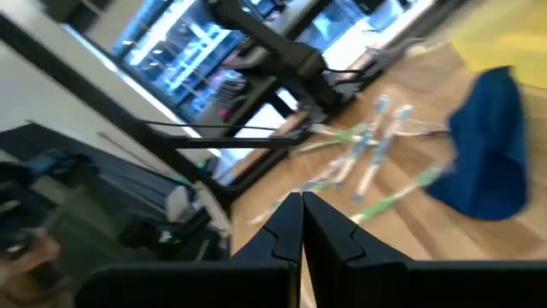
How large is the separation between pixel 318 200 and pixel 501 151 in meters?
0.307

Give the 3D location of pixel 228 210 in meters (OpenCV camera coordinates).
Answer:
(-0.129, 0.143, 0.706)

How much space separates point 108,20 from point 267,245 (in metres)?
3.886

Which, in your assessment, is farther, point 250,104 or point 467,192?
point 250,104

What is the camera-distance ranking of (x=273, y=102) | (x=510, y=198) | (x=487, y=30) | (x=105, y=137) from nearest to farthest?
(x=510, y=198) → (x=487, y=30) → (x=273, y=102) → (x=105, y=137)

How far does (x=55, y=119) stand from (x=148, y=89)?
1.017 metres

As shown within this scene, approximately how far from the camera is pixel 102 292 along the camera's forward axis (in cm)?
3.5

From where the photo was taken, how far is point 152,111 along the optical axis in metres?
3.390

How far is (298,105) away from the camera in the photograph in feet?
2.625

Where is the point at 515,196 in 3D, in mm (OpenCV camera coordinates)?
(237, 43, 274)

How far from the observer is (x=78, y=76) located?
534 millimetres

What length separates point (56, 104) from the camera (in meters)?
2.971

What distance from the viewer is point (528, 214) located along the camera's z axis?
26.5 cm

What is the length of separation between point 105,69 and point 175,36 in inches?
34.64

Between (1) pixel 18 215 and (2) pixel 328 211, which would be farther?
(1) pixel 18 215

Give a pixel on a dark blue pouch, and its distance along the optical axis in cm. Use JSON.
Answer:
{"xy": [490, 145], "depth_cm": 30.9}

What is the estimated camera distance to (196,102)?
143.85 inches

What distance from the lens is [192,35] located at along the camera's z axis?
10.848 ft
